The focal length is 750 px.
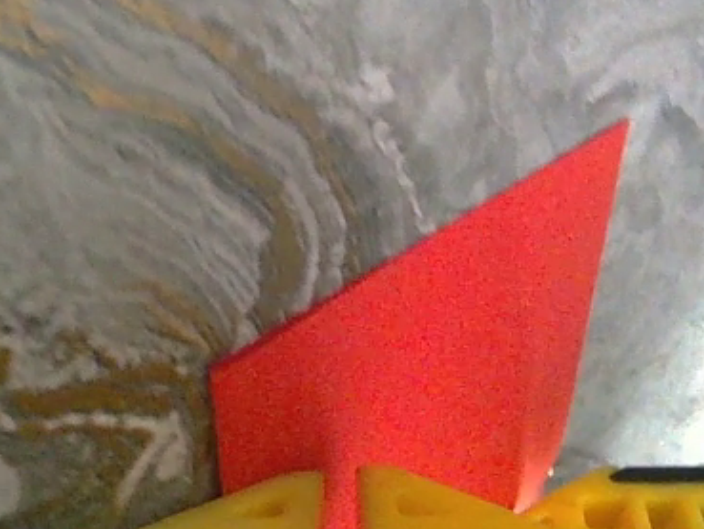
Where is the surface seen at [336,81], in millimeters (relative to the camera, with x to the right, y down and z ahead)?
(-2, -18, 72)

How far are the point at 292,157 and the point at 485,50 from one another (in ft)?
0.110

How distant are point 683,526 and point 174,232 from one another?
0.145m

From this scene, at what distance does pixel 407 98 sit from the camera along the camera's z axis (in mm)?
82

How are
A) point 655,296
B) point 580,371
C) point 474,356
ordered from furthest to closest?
1. point 655,296
2. point 580,371
3. point 474,356

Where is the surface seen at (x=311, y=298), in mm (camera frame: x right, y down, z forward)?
(-4, 4, 83)

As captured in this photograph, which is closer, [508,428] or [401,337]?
[401,337]

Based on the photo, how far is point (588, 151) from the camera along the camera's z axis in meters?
0.128

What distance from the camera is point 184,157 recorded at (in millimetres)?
61

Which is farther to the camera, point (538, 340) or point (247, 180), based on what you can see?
point (538, 340)

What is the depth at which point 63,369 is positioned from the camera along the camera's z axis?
0.060 metres

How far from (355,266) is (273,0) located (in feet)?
0.113

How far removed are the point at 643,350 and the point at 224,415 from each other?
0.171m

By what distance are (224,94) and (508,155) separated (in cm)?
5.5

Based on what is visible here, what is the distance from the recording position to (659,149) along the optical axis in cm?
15.9

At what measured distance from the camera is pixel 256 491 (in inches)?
3.23

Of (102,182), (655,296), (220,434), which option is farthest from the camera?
(655,296)

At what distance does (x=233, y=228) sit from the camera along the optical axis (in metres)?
0.069

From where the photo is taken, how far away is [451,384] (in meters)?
0.119

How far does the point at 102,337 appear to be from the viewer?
0.203 ft

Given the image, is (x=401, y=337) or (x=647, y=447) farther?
(x=647, y=447)

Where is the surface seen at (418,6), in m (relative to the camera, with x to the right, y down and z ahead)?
(0.007, -0.027, 0.078)
